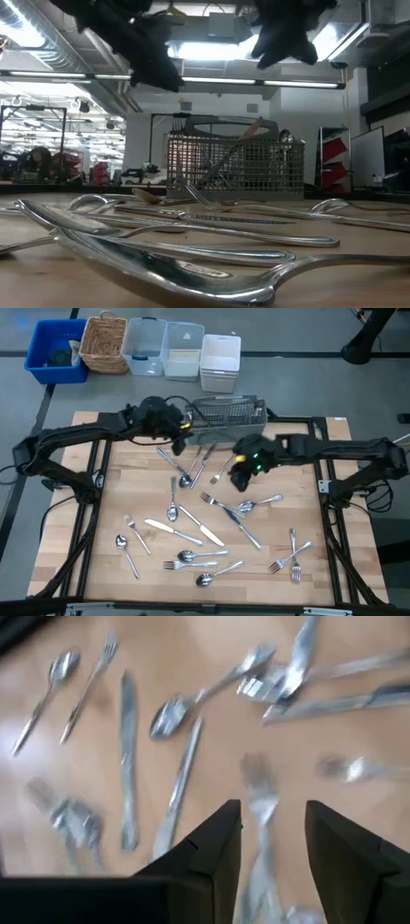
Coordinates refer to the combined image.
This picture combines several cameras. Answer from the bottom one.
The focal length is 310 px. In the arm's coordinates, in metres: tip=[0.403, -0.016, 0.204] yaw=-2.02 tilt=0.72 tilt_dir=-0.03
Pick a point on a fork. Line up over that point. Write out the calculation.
Fork: at (262, 796)
Where the gripper would land: (329, 836)
Offset right in the picture ≈ -0.064 m
Offset up in the picture ≈ 0.041 m
Picture right, in the arm's axes = (cos(yaw), sin(yaw)) = (cos(-2.02), sin(-2.02)) = (-0.434, -0.901)
Picture up, in the arm's axes = (-sin(yaw), cos(yaw)) = (0.901, -0.434)
Move = offset right × picture right + offset up × picture up = -0.064 × (-0.434, -0.901) + 0.041 × (0.901, -0.434) = (0.065, 0.040) m
Goal = tip + move = (0.403, -0.016) + (0.065, 0.040) = (0.468, 0.024) m
Distance to move = √(0.065² + 0.040²) = 0.076 m
Lined up before the move (within 0.02 m)? 0.076 ≥ 0.02, so no
